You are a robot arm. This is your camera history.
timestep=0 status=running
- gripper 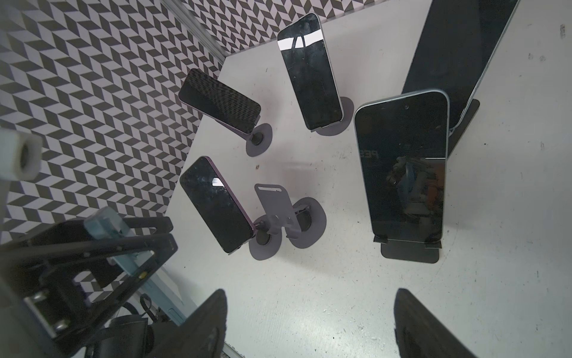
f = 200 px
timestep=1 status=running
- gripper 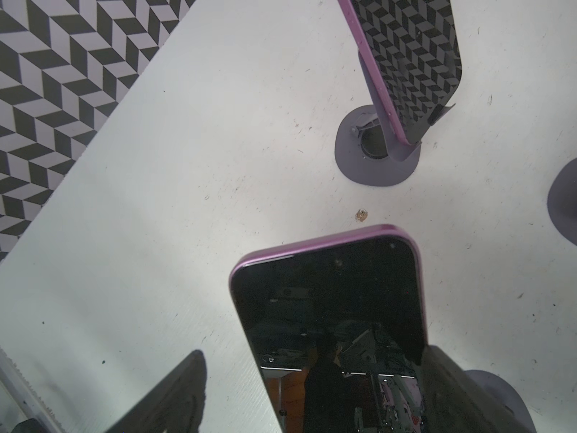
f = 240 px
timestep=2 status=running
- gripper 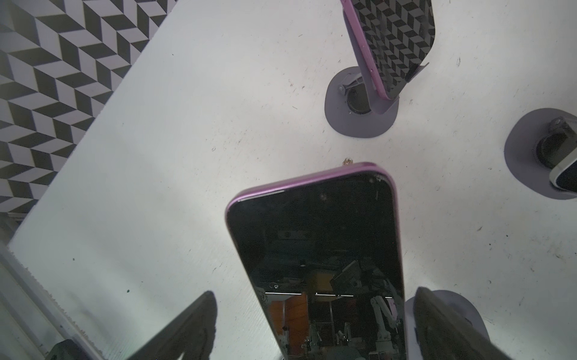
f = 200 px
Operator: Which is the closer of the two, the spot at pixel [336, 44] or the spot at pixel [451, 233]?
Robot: spot at pixel [451, 233]
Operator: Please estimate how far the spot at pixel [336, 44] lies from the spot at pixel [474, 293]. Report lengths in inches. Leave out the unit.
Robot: 11.8
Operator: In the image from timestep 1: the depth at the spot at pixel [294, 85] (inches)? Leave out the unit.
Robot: 11.2
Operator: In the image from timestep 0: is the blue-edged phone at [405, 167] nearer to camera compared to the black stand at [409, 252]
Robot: yep
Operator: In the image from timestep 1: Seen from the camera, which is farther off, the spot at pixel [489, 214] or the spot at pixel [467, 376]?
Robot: spot at pixel [489, 214]
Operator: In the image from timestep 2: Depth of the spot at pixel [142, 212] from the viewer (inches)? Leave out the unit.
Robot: 10.1
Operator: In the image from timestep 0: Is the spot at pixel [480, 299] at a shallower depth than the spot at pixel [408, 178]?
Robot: nope
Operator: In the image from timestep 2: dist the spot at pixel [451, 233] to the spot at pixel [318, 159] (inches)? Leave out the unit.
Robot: 6.0
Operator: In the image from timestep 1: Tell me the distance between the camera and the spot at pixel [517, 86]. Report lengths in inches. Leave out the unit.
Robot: 9.1
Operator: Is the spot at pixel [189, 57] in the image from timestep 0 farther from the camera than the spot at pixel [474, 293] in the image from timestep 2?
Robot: yep
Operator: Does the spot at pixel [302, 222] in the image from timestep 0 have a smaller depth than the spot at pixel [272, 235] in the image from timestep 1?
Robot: nope
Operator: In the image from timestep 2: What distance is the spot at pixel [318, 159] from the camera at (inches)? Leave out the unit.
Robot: 9.2
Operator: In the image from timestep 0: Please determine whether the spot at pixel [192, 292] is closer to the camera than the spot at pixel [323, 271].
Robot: nope
